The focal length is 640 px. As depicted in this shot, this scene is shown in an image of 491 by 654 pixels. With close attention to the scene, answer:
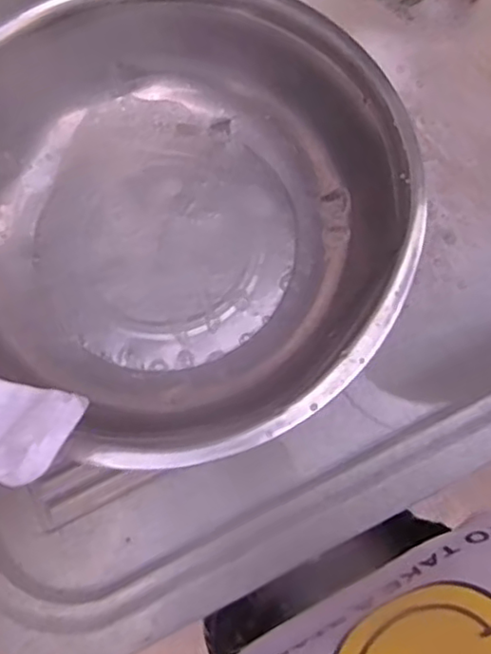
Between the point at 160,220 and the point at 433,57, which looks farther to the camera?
the point at 433,57

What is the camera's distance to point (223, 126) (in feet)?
1.668

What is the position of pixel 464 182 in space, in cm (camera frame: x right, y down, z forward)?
(22.5, -14.9, 65.4)

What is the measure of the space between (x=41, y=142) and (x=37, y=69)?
0.063 meters

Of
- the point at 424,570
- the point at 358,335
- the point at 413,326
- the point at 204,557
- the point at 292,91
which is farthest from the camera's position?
the point at 413,326

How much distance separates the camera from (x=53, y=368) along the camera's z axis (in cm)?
44.7

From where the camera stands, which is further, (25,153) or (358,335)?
(25,153)

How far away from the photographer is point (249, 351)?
0.482 metres

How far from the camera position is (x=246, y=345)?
1.594 feet

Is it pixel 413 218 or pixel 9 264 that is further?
pixel 9 264

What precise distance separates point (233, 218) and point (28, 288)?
168 millimetres

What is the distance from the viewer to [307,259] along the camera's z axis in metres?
0.495

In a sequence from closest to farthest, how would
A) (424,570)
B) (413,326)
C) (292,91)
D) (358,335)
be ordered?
1. (424,570)
2. (358,335)
3. (292,91)
4. (413,326)

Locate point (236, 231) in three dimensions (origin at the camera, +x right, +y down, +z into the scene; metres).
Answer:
(-0.008, -0.078, 0.508)

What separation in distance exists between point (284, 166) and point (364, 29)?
0.938 ft

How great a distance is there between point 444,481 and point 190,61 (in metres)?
0.374

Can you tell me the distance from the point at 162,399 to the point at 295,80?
0.265m

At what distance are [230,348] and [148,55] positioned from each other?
254 millimetres

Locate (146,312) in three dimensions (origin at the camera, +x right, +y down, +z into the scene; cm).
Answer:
(-7.6, -1.2, 48.7)

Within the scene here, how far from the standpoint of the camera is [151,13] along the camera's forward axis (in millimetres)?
507

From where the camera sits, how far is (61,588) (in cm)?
44.2

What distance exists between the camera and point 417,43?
665 mm

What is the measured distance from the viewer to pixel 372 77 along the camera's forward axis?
43.0cm
